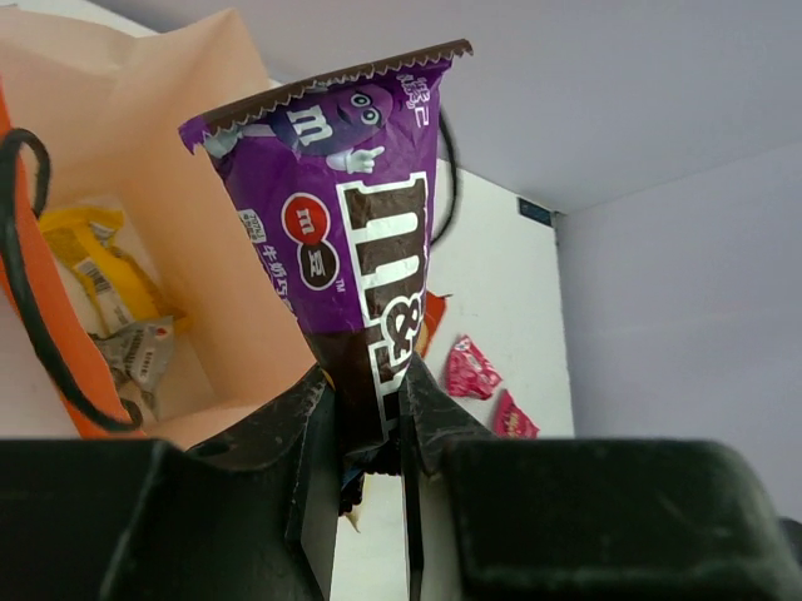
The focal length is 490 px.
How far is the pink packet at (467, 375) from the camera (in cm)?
66.5
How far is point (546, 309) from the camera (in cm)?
86.6
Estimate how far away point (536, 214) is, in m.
0.91
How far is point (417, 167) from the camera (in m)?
0.10
